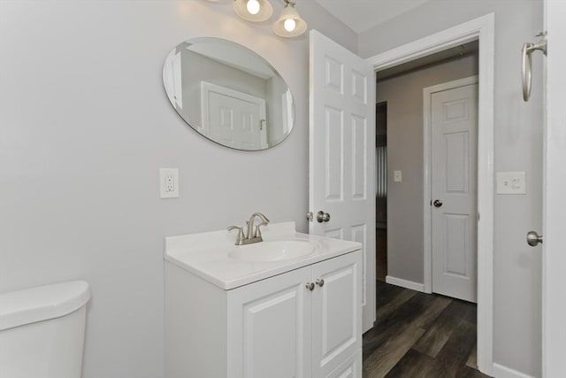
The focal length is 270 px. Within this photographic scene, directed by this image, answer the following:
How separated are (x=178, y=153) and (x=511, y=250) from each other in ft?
6.16

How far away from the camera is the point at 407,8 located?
1950 mm

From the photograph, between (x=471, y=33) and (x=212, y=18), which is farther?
(x=471, y=33)

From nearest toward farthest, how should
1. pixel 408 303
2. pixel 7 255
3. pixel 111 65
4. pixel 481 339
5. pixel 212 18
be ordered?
pixel 7 255 → pixel 111 65 → pixel 212 18 → pixel 481 339 → pixel 408 303

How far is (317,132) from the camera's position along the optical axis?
159 cm

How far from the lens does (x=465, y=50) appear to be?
2469 mm

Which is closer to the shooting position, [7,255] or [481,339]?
[7,255]

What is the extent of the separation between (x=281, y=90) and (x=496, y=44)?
1.29 meters

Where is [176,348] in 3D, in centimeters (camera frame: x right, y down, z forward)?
(-43, 64, 108)

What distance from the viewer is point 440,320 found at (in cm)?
221

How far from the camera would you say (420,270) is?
9.30 feet

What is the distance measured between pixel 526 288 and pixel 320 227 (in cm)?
117

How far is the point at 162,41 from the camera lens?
1.17m

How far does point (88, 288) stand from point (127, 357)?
371mm

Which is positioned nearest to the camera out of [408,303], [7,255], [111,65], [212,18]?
[7,255]

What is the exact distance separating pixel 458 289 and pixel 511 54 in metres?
2.10

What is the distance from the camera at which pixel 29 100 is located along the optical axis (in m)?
0.88

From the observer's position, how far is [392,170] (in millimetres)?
3086

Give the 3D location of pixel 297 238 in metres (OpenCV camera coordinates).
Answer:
(0.08, 0.27, 1.48)

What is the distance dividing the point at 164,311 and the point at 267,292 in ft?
1.83

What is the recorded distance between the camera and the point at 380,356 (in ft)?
5.77

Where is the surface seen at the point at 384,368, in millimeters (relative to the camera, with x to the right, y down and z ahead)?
(621, 1101, 1640)

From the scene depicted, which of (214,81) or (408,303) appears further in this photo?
(408,303)
